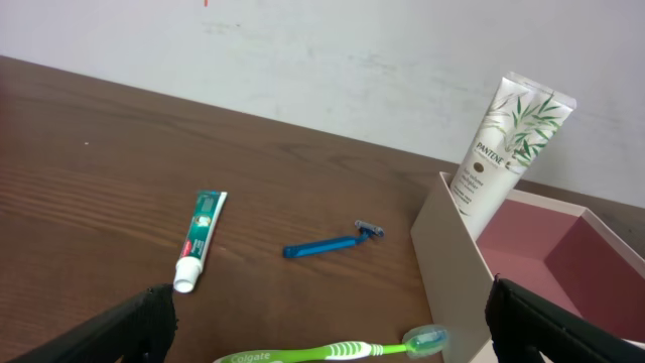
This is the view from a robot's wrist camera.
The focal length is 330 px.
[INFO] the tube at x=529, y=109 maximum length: 12.7 cm.
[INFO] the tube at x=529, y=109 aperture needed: 5.3 cm.
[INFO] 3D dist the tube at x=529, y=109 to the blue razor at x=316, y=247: 23.5 cm.
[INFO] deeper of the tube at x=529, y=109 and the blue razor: The blue razor.
